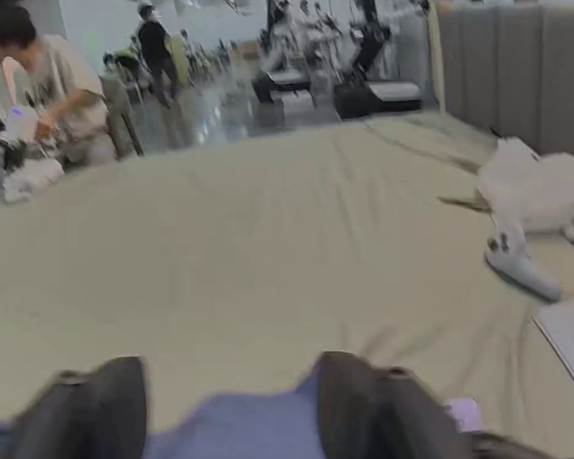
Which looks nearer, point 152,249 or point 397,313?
point 397,313

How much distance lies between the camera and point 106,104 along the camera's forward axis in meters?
1.291

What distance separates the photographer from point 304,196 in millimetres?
679

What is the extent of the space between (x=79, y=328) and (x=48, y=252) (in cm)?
28.0

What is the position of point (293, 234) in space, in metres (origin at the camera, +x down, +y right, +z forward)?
(0.008, 0.010, 0.567)

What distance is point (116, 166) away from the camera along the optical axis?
3.361 feet

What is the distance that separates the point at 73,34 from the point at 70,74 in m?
6.337

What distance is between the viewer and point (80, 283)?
49.7 centimetres

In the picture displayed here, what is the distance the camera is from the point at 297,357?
35.9cm

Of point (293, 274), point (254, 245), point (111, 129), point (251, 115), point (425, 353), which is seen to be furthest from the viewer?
point (251, 115)

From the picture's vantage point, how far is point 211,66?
6.564 meters

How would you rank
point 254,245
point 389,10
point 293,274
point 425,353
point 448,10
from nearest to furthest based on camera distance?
point 425,353 → point 293,274 → point 254,245 → point 448,10 → point 389,10

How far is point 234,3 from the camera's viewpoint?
6.219m

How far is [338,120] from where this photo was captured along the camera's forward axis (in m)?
2.954

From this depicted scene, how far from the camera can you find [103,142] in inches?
48.79

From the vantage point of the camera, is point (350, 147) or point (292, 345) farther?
point (350, 147)

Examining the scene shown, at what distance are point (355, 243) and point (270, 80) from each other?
381.2 cm

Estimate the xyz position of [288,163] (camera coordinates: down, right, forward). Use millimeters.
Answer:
(-163, 5, 850)

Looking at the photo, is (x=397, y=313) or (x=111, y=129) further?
(x=111, y=129)

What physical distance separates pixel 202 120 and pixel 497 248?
3989 mm

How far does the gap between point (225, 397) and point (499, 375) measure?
0.275 m

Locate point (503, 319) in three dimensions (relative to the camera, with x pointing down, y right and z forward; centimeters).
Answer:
(10.7, 25.5, 35.5)

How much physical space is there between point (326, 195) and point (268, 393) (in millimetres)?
427
